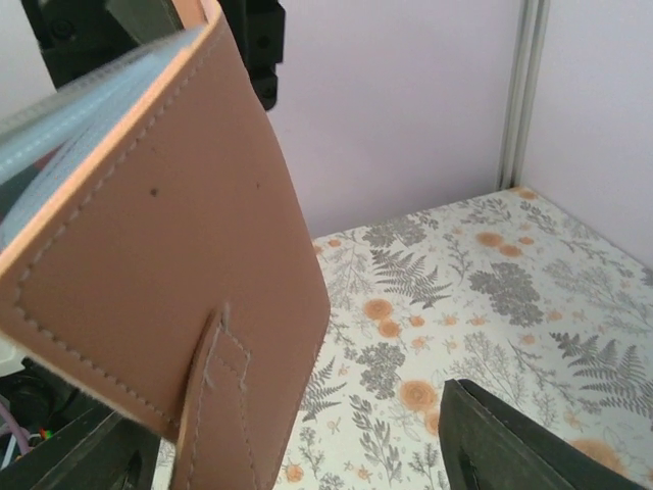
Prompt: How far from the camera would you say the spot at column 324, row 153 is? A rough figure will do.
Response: 74 centimetres

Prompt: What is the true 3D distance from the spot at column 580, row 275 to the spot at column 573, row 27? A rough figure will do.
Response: 36 centimetres

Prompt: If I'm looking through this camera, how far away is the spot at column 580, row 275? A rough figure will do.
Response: 64 centimetres

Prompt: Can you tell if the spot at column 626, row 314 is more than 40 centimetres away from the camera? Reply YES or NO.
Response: YES

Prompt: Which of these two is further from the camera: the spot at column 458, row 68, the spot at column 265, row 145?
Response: the spot at column 458, row 68

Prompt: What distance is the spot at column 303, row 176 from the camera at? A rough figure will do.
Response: 75 centimetres

